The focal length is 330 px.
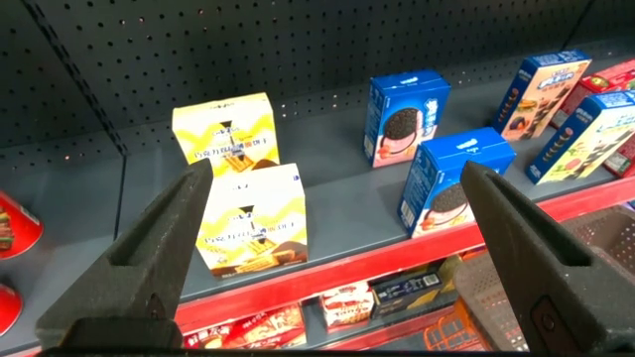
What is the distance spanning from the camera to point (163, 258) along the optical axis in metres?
0.083

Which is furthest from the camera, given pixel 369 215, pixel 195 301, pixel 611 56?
pixel 611 56

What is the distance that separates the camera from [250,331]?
2.204 feet

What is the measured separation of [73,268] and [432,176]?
472 mm

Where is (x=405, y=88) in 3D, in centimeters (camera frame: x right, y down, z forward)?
(13.2, -12.9, 46.5)

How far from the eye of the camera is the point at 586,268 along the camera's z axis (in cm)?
7.6

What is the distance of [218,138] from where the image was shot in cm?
41.2

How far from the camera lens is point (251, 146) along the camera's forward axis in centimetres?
43.4

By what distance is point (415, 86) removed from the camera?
469 millimetres

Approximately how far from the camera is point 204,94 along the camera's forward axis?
0.565 metres

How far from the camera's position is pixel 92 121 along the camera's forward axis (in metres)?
0.528

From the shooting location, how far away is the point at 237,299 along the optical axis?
1.328ft

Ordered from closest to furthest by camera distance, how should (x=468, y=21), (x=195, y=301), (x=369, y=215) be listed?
(x=195, y=301) → (x=369, y=215) → (x=468, y=21)

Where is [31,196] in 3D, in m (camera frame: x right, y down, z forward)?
(-0.443, 0.029, 0.510)

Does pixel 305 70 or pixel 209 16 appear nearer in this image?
pixel 209 16

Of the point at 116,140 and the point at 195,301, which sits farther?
the point at 116,140

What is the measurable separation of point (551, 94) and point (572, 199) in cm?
17.5

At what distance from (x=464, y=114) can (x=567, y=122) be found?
8.48 inches

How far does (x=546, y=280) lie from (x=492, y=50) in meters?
0.749

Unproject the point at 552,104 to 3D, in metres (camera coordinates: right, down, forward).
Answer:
(0.400, -0.124, 0.537)

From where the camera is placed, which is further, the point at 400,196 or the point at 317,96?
the point at 317,96

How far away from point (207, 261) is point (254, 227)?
0.254ft

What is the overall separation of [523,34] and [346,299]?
68.1 centimetres
